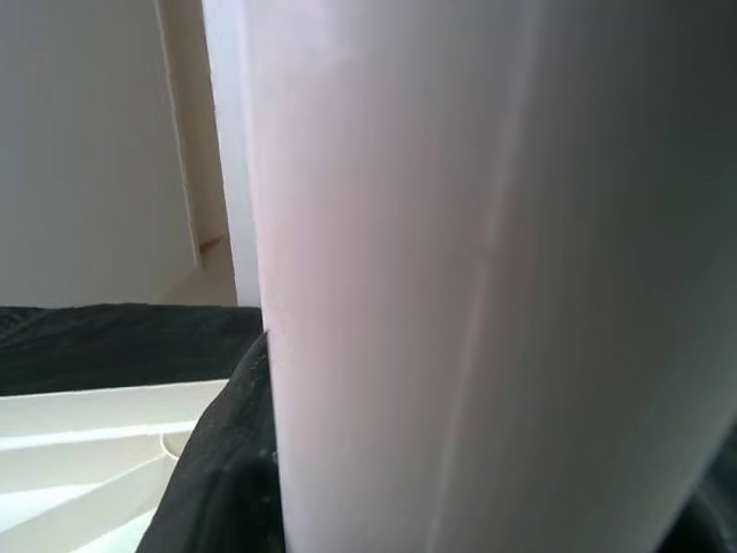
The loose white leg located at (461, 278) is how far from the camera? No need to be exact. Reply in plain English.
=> The z-distance from the camera to the loose white leg located at (461, 278) is 5 cm.
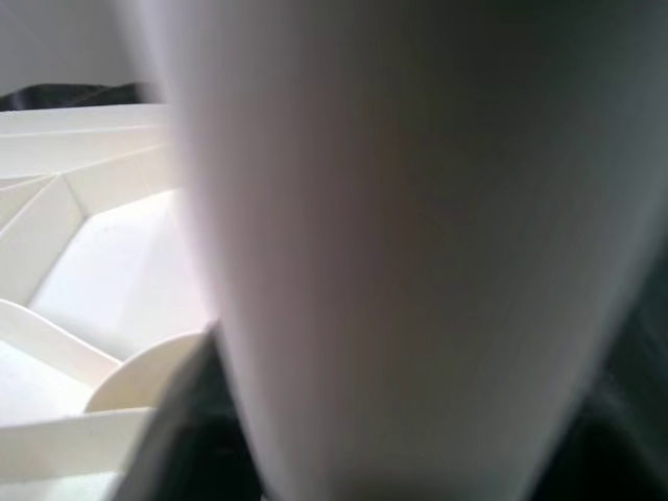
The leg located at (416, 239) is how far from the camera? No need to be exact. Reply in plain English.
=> The z-distance from the camera to the leg located at (416, 239) is 5 cm.
